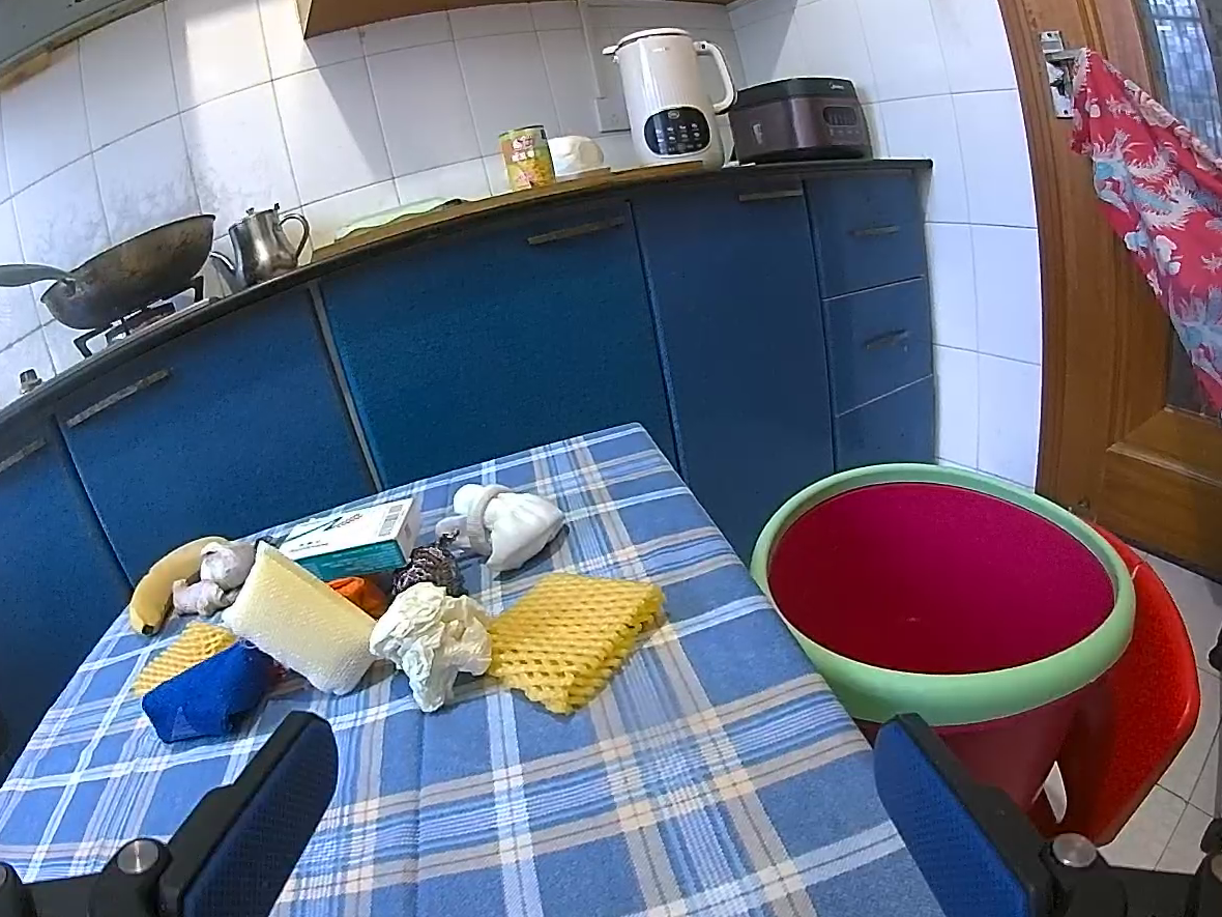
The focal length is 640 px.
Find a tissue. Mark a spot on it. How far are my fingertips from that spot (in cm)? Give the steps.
Where the fingertips would meet: at (616, 709), depth ≈ 12.9 cm
Tissue: at (430, 640), depth ≈ 29.0 cm
Ahead = object depth − fingertip depth = 29.0 − 12.9 = 16.1 cm
Right of the fingertips ≈ -8.7 cm
Down from the fingertips ≈ 1.4 cm
Straight-line distance = √(ahead² + right² + down²) = √(16.1² + (-8.7)² + 1.4²) = 18.4 cm
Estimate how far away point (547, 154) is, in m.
0.89
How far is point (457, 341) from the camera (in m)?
0.80
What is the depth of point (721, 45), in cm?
131.3
